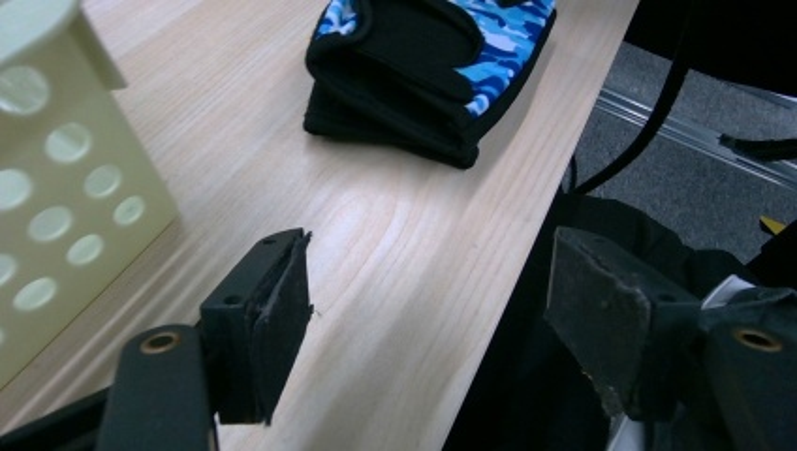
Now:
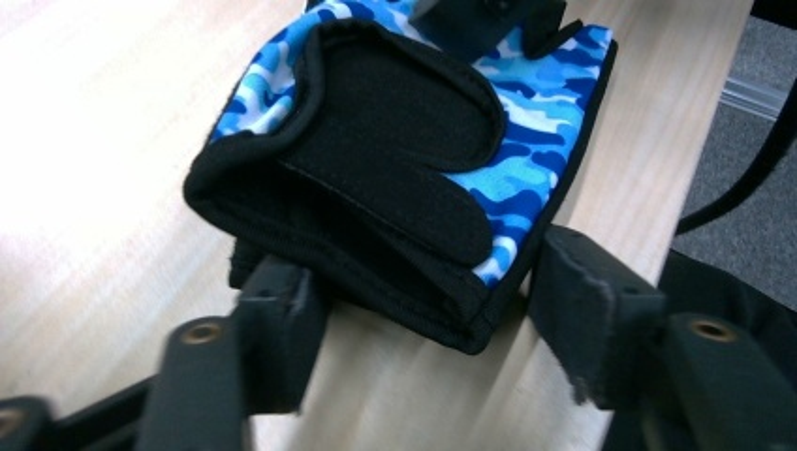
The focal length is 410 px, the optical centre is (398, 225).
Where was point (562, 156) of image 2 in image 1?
[517, 63]
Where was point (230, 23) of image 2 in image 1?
out of view
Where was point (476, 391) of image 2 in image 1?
[464, 198]
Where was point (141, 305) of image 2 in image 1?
[247, 142]
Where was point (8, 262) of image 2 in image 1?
[151, 113]
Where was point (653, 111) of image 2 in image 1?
[574, 59]
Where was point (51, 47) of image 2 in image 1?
out of view
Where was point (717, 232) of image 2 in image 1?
hidden
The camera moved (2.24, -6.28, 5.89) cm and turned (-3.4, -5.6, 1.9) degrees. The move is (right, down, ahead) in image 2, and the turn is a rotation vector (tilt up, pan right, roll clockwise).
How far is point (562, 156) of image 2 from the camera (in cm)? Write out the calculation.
Same point in image 1: (517, 63)
Lens distortion: small
Without the rotation = (517, 63) rotated by (3.4, 5.6, -1.9) degrees = (559, 23)
Parallax in y = 23 − 156 = -133 px
Pixels from centre = 23 − 225 = -202 px
Depth = (focal length × move down − pixels from centre × move ahead) ÷ parallax = (410 × (-6.28) − (-202) × 5.89) ÷ (-133) = (-2574.8 − (-1189.78)) ÷ (-133) = -1385.02 ÷ (-133) = 10.4 cm
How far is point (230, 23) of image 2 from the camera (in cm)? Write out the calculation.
Same point in image 1: out of view, so can't triangulate
Depth ≈ 15.2 cm
